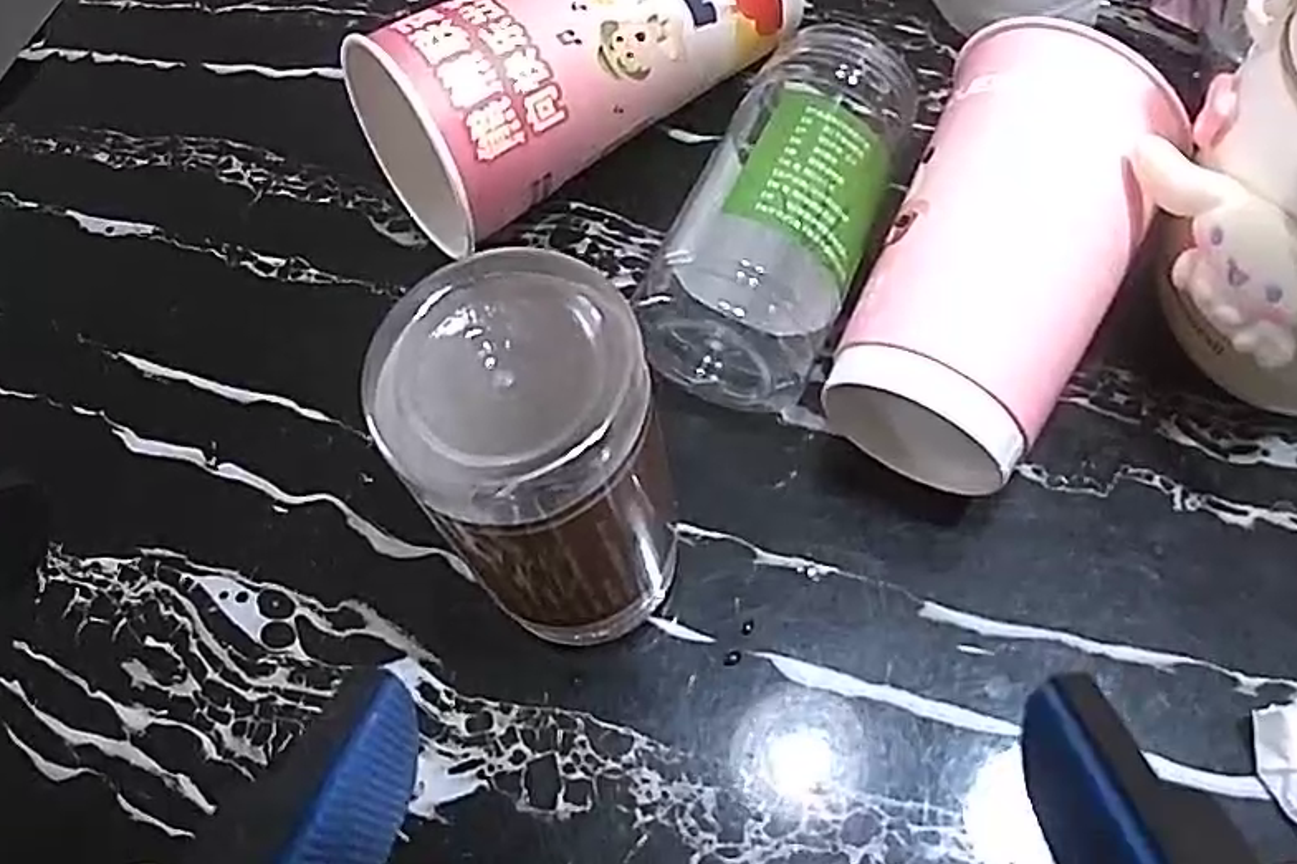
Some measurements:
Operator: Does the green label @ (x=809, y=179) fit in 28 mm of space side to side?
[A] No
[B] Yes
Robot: A
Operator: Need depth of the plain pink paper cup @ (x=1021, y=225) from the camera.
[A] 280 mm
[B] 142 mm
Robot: A
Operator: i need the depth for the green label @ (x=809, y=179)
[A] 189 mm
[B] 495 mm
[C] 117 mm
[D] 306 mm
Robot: D
